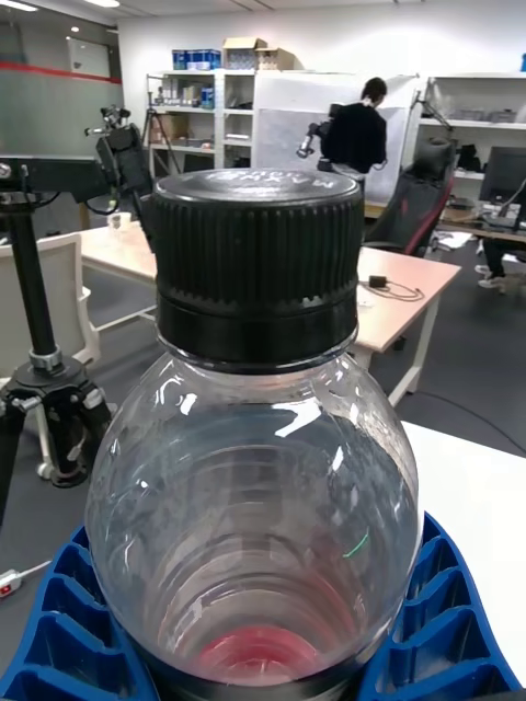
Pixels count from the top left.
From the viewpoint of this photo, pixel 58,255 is 61.6in away.
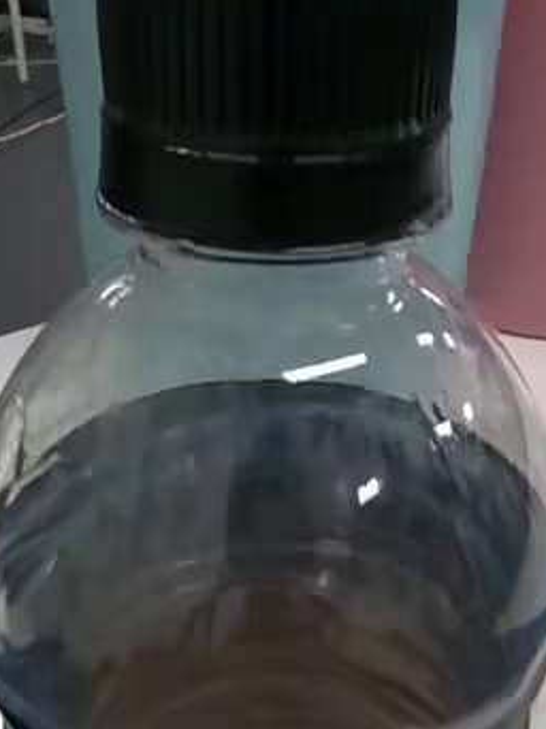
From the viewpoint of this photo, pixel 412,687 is 3.0in away.
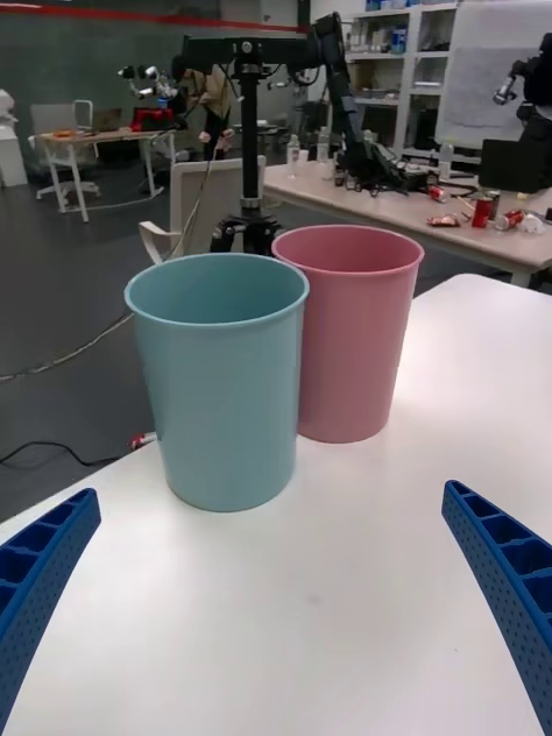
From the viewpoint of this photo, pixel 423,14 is 234.6in away.
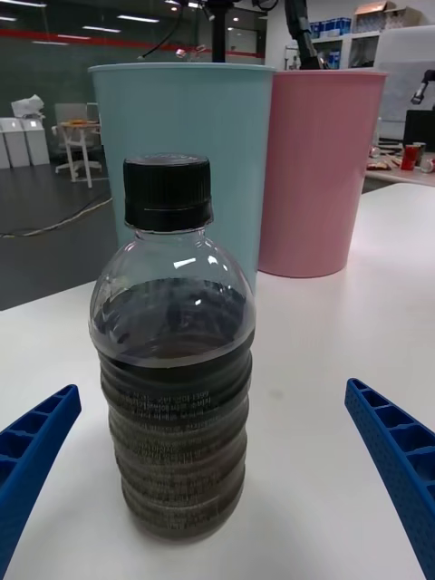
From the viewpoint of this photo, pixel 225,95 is 10.3in away.
